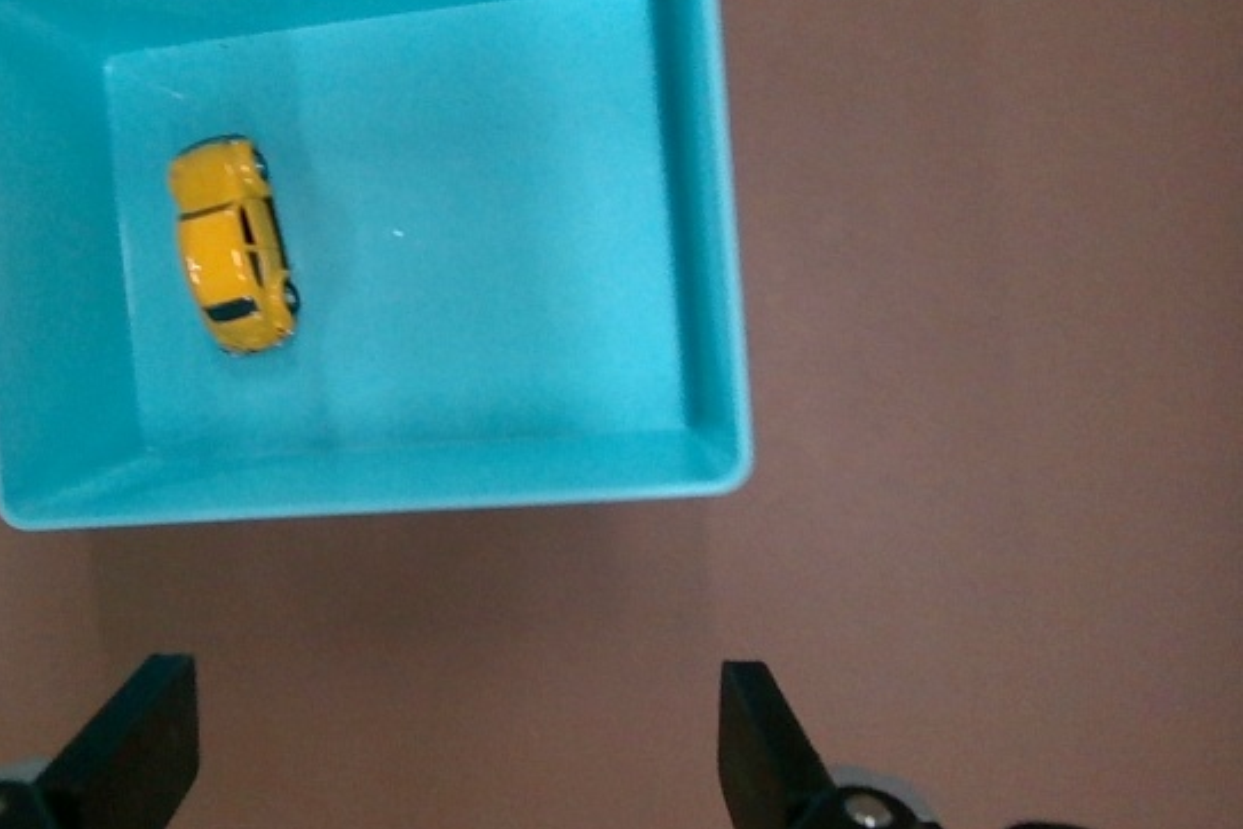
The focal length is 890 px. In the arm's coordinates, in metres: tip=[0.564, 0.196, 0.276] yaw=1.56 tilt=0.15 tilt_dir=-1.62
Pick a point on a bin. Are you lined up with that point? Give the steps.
Bin: pixel (726, 241)
Spot straight below the gripper: (583, 417)
Error right in the picture ≈ 0.064 m
Error up in the picture ≈ 0.084 m
Picture right, in the arm's axes = (cos(yaw), sin(yaw)) = (cos(1.56), sin(1.56)) = (0.011, 1.000)
Picture up, in the arm's axes = (-sin(yaw), cos(yaw)) = (-1.000, 0.011)
Move = error right · picture right + error up · picture up = 0.064 · (0.011, 1.000) + 0.084 · (-1.000, 0.011) = (-0.083, 0.065) m
New position = tip + move = (0.564, 0.196) + (-0.083, 0.065) = (0.481, 0.261) m
Length of the move = √((-0.083)² + 0.065²) = 0.105 m
Lined up (within 0.02 m)? 0.105 ≥ 0.02, so no
